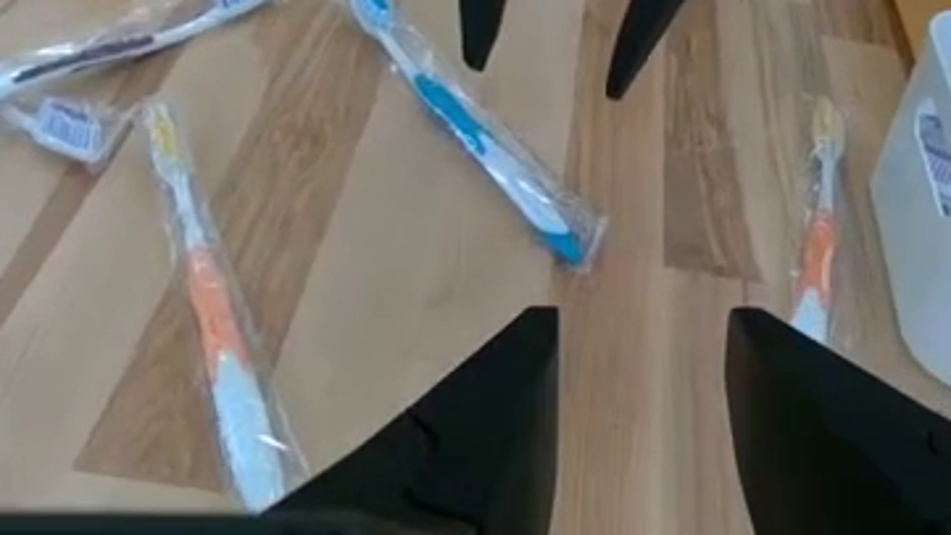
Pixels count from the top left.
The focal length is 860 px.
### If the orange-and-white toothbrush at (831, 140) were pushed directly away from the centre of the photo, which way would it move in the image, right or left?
Right

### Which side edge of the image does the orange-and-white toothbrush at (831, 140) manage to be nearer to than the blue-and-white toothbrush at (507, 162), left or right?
Right

